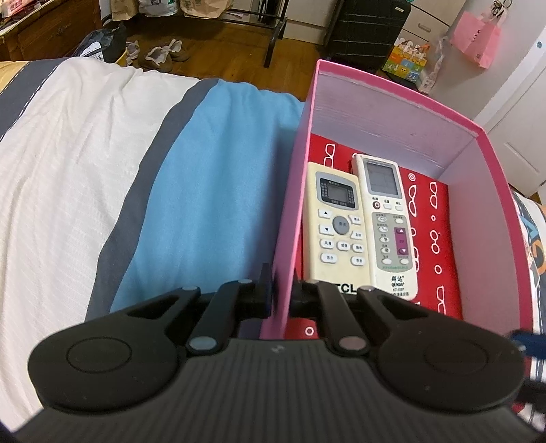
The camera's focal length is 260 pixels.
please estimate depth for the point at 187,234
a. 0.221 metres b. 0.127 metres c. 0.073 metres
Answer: a
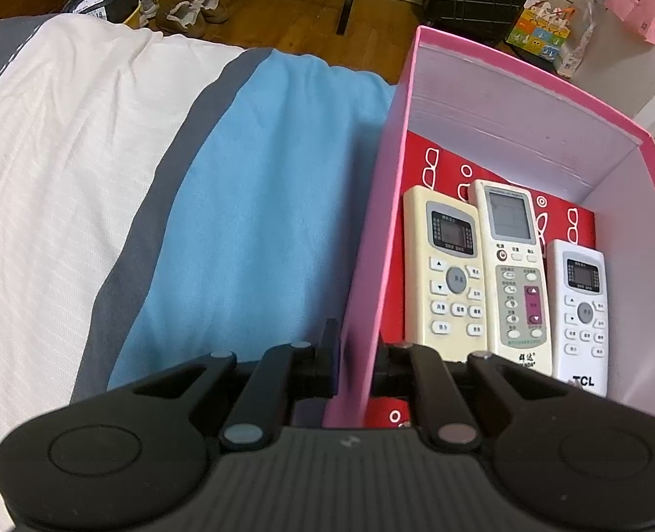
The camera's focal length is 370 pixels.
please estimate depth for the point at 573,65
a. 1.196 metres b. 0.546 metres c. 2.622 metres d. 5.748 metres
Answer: a
